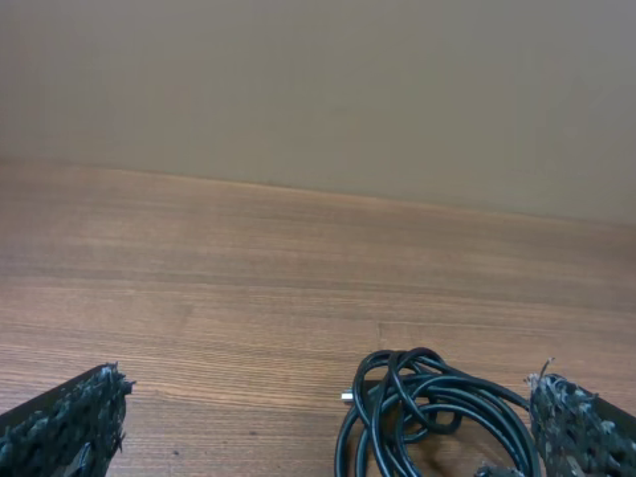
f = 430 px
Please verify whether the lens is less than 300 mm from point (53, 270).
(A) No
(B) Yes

A

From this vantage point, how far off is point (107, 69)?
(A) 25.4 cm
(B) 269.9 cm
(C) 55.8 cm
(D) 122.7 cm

C

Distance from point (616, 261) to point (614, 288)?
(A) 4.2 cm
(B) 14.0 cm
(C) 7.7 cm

C

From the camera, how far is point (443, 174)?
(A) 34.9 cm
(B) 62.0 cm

B

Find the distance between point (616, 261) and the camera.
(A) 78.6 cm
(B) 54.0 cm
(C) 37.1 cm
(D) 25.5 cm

B

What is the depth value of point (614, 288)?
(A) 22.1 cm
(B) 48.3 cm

B

